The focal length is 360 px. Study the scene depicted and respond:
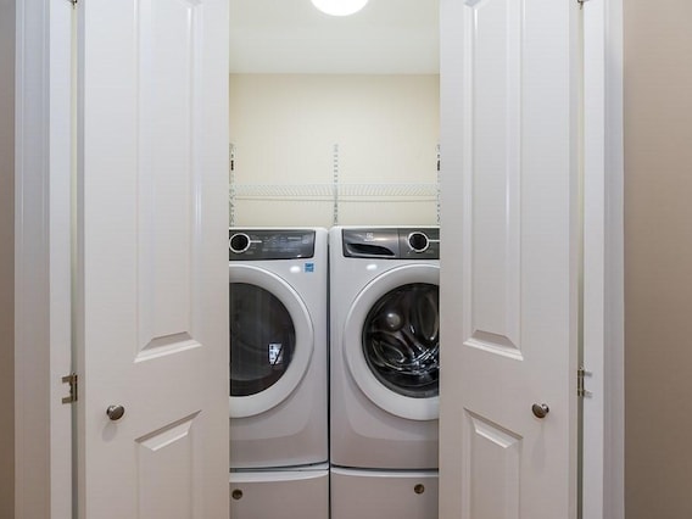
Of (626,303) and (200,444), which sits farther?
(200,444)

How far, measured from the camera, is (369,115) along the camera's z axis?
6.96 feet

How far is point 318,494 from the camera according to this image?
1416 mm

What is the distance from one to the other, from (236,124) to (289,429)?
1.66 metres

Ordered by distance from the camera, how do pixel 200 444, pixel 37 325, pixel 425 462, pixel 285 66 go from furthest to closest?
pixel 285 66 → pixel 425 462 → pixel 200 444 → pixel 37 325

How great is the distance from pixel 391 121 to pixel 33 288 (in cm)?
186

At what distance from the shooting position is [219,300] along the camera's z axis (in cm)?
105

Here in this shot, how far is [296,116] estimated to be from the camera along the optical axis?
2115 millimetres

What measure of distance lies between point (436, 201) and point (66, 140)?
176 cm

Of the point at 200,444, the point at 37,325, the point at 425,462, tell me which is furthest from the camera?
the point at 425,462

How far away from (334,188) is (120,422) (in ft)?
5.16

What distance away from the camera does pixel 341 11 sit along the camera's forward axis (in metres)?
1.49

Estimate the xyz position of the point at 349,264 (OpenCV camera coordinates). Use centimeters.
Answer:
(1, 2, 146)

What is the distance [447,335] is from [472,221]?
353 mm

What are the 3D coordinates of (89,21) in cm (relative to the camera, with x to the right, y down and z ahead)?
(-53, -49, 75)

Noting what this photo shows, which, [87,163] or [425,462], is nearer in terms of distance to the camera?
[87,163]

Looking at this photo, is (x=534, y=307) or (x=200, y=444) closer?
(x=534, y=307)

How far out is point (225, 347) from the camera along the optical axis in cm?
108

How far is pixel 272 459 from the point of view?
142cm

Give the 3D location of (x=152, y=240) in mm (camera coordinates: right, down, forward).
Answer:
(-464, -45, 875)

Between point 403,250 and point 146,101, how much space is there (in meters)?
0.99

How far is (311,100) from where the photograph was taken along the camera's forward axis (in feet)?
6.95

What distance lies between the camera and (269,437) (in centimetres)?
141
